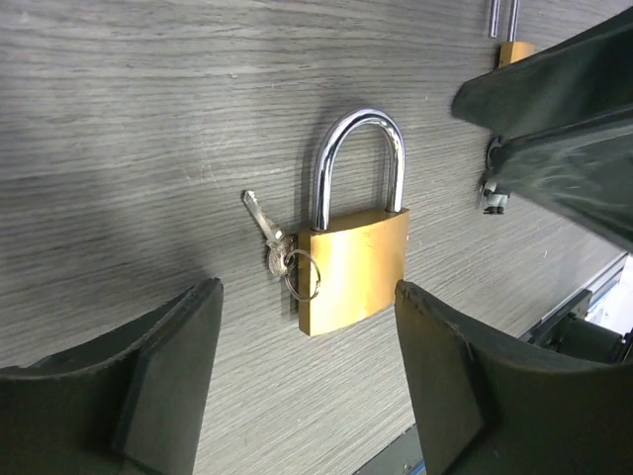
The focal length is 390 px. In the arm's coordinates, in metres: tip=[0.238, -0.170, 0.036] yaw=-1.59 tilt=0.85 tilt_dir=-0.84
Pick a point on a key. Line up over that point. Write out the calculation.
Key: at (280, 242)
Spot straight below the gripper: (272, 267)
Offset right in the picture ~ 0.005 m
Offset up in the picture ~ 0.010 m
Picture right, in the arm's axes = (cos(yaw), sin(yaw)) = (cos(-1.59), sin(-1.59)) = (-0.019, -1.000)
Picture up, in the arm's axes = (-sin(yaw), cos(yaw)) = (1.000, -0.019)
Move = offset right * picture right + offset up * picture up = 0.005 * (-0.019, -1.000) + 0.010 * (1.000, -0.019) = (0.010, -0.005) m
New position = tip + move = (0.238, -0.170) + (0.010, -0.005) = (0.248, -0.175) m
Distance to move = sqrt(0.010**2 + (-0.005)**2) = 0.011 m
Lined up already (within 0.02 m)? 0.011 < 0.02, so yes
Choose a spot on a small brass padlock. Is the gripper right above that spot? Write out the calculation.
Small brass padlock: at (357, 249)
Spot straight below the gripper: (272, 267)
Offset right in the picture ~ 0.036 m
Offset up in the picture ~ 0.004 m
Picture right, in the arm's axes = (cos(yaw), sin(yaw)) = (cos(-1.59), sin(-1.59)) = (-0.019, -1.000)
Picture up, in the arm's axes = (-sin(yaw), cos(yaw)) = (1.000, -0.019)
Move = offset right * picture right + offset up * picture up = 0.036 * (-0.019, -1.000) + 0.004 * (1.000, -0.019) = (0.003, -0.036) m
New position = tip + move = (0.238, -0.170) + (0.003, -0.036) = (0.241, -0.206) m
Distance to move = sqrt(0.003**2 + (-0.036)**2) = 0.036 m
Lined up (within 0.02 m)? 0.036 >= 0.02, so no
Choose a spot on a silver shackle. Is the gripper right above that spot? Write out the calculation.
Silver shackle: at (354, 119)
Spot straight below the gripper: (272, 267)
Offset right in the picture ~ 0.036 m
Offset up in the picture ~ 0.060 m
Picture right, in the arm's axes = (cos(yaw), sin(yaw)) = (cos(-1.59), sin(-1.59)) = (-0.019, -1.000)
Picture up, in the arm's axes = (-sin(yaw), cos(yaw)) = (1.000, -0.019)
Move = offset right * picture right + offset up * picture up = 0.036 * (-0.019, -1.000) + 0.060 * (1.000, -0.019) = (0.059, -0.037) m
New position = tip + move = (0.238, -0.170) + (0.059, -0.037) = (0.297, -0.207) m
Distance to move = sqrt(0.059**2 + (-0.037)**2) = 0.070 m
Lined up (within 0.02 m)? 0.070 >= 0.02, so no
